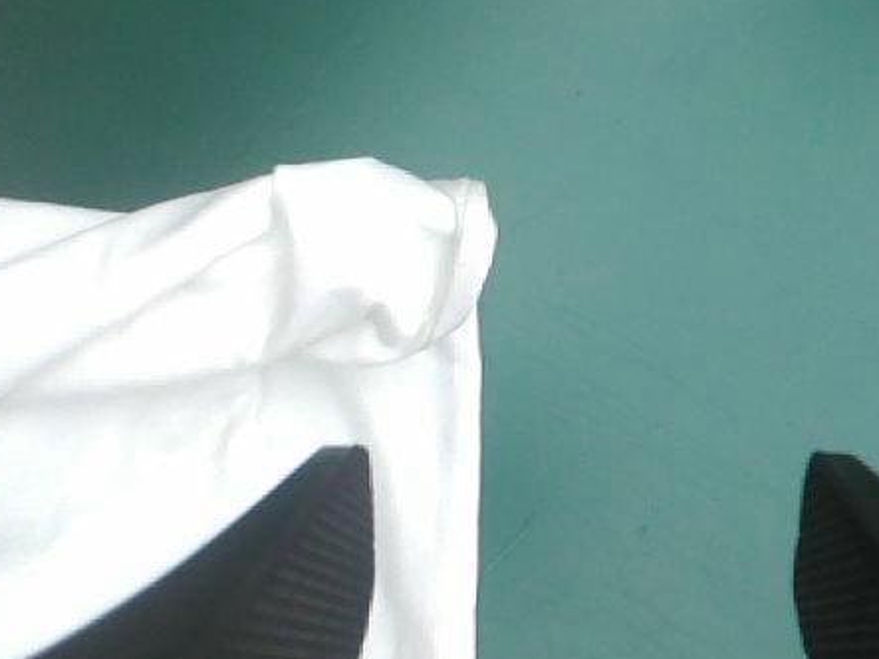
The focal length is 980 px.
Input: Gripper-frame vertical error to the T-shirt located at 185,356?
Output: It's 0.055 metres down in the gripper's frame.
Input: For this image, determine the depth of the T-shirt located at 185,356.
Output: 0.289 metres or so.
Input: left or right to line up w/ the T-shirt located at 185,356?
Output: My answer: left.
